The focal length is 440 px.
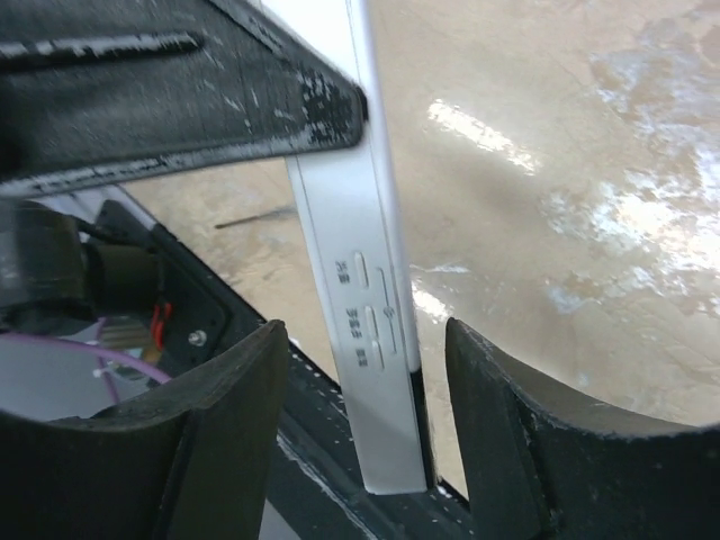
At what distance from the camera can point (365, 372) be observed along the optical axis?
0.128 metres

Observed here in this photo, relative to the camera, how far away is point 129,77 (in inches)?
3.41

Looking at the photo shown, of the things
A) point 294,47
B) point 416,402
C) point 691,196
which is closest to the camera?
point 294,47

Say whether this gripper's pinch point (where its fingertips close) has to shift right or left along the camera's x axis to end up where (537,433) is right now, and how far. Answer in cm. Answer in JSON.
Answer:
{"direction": "right", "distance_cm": 2.7}

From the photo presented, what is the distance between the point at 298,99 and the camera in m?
0.092

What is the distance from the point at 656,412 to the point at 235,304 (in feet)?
0.996

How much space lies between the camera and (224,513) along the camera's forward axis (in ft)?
0.282

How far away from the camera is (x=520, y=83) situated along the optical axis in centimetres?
27.4

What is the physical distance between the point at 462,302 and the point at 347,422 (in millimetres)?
123

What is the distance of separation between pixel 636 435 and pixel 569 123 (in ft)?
0.854

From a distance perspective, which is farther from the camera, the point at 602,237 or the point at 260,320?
the point at 260,320

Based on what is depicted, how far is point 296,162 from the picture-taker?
0.103 metres

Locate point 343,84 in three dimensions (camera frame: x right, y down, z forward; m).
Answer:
(-0.005, -0.041, 0.093)

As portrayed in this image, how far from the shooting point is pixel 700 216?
9.13 inches

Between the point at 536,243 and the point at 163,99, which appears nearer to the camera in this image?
the point at 163,99

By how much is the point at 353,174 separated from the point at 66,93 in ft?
0.197

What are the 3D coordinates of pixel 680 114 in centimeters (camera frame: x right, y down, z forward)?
(16.8, -8.8, 23.7)

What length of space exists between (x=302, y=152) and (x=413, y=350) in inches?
2.44

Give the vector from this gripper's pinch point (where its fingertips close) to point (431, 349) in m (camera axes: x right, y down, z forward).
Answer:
(0.043, 0.031, 0.148)

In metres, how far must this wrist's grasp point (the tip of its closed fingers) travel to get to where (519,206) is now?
0.168

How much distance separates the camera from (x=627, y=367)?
246 millimetres

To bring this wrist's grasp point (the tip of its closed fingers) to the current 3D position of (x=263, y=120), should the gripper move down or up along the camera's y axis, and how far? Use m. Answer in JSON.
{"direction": "up", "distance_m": 0.051}

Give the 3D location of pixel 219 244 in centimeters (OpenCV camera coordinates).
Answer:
(-12.9, -2.8, 38.3)

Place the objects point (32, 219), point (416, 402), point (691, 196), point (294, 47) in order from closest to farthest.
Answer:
point (294, 47)
point (416, 402)
point (691, 196)
point (32, 219)

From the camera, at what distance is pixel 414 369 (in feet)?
0.419

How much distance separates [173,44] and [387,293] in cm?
7.3

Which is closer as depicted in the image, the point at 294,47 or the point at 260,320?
the point at 294,47
